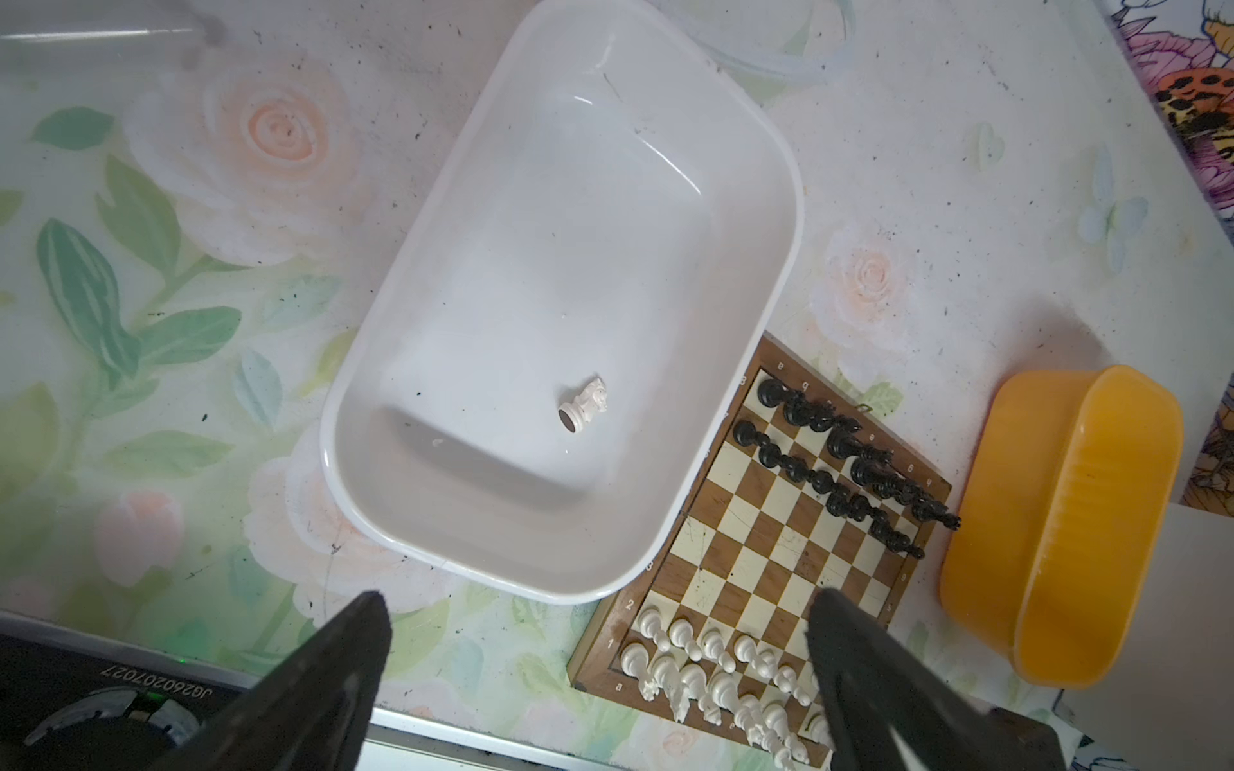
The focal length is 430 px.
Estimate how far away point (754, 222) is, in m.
0.247
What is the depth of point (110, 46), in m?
0.182
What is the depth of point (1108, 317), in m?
0.436
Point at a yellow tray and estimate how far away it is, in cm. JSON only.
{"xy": [1051, 426], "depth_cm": 33.7}
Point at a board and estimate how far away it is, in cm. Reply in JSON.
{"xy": [756, 550], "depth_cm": 30.2}
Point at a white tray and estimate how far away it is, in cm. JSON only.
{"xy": [598, 250], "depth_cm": 25.7}
